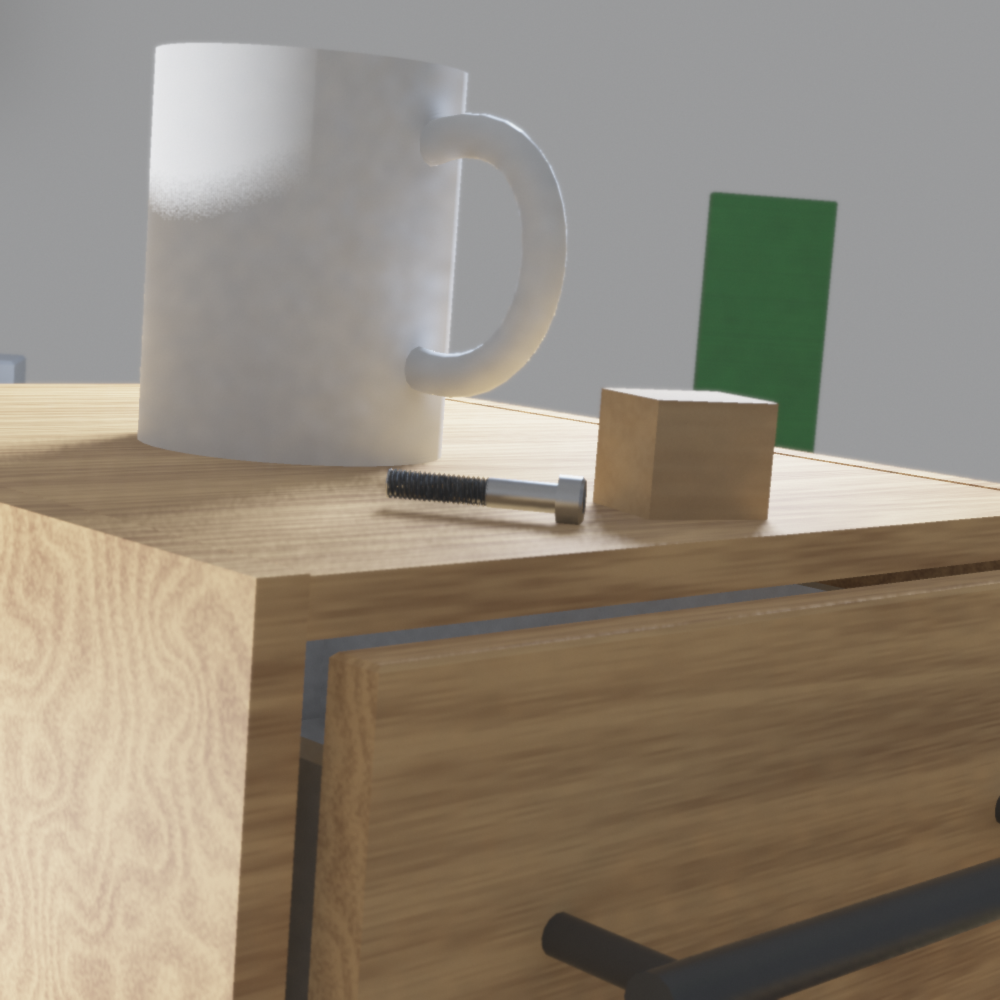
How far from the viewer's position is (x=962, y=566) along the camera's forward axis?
0.485 meters

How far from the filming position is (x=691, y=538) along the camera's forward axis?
0.357 meters

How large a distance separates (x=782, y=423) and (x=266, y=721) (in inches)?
142.16

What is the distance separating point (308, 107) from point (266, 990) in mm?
200

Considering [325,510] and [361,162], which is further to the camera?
[361,162]

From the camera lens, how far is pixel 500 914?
313 mm

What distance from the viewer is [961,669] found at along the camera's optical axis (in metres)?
0.402

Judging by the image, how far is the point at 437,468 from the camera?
17.18 inches

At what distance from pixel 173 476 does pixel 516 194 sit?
97 millimetres

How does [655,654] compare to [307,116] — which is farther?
[307,116]

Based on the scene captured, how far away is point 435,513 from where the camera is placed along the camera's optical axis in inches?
14.38

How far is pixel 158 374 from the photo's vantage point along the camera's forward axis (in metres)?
0.435

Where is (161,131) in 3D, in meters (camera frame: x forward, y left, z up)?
(0.432, 0.077, 0.084)

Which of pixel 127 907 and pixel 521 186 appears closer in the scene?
pixel 127 907

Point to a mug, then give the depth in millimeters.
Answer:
(323,254), 419 millimeters

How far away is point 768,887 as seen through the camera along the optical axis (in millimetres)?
365

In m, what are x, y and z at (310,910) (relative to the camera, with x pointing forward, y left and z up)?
(0.304, 0.030, -0.066)

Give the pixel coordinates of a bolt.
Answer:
[494,492]

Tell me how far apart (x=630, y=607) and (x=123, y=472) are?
0.198 metres
